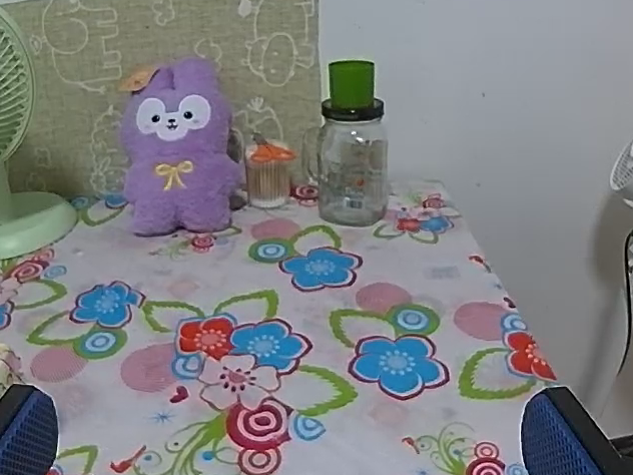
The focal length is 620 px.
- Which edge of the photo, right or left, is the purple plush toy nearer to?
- left
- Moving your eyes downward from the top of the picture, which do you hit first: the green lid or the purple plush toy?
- the green lid
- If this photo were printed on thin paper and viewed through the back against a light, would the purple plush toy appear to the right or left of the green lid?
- right
